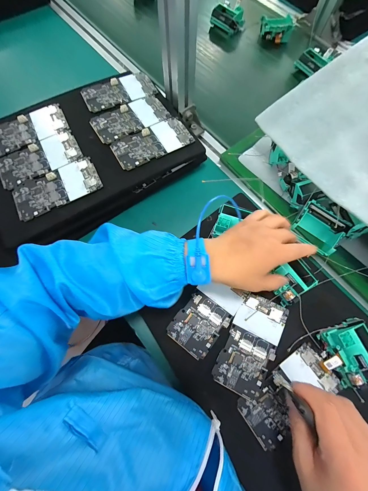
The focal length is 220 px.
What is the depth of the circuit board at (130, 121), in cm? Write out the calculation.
Edge pixels: (96, 133), (163, 104)
Physical size ~ 12.9 cm
Size in pixels = sqrt((163 - 96)**2 + (133 - 104)**2) = 73 px
Depth = focal length * physical size / size in pixels = 220 * 12.9 / 73 = 38.9 cm
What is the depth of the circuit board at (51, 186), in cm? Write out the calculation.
Edge pixels: (15, 207), (96, 171)
Physical size ~ 13.9 cm
Size in pixels = sqrt((96 - 15)**2 + (207 - 171)**2) = 89 px
Depth = focal length * physical size / size in pixels = 220 * 13.9 / 89 = 34.4 cm
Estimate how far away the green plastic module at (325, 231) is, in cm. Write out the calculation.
Edge pixels: (302, 209), (345, 237)
Physical size ~ 8.0 cm
Size in pixels = sqrt((345 - 302)**2 + (237 - 209)**2) = 51 px
Depth = focal length * physical size / size in pixels = 220 * 8.0 / 51 = 34.5 cm
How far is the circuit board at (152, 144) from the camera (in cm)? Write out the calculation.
Edge pixels: (116, 159), (186, 129)
Physical size ~ 12.7 cm
Size in pixels = sqrt((186 - 116)**2 + (159 - 129)**2) = 76 px
Depth = focal length * physical size / size in pixels = 220 * 12.7 / 76 = 36.8 cm
